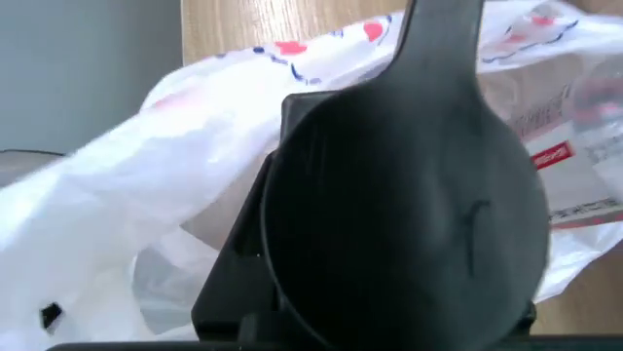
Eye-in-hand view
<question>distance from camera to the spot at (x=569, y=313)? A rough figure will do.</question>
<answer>9 inches</answer>
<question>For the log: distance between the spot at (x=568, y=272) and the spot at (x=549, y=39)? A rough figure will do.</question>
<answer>6 inches</answer>
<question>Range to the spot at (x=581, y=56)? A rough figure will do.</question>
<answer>8 inches</answer>
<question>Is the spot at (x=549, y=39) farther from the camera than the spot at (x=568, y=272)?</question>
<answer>yes</answer>
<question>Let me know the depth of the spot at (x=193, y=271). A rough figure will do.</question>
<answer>8 inches</answer>
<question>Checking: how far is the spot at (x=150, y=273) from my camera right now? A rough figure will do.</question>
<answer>7 inches</answer>
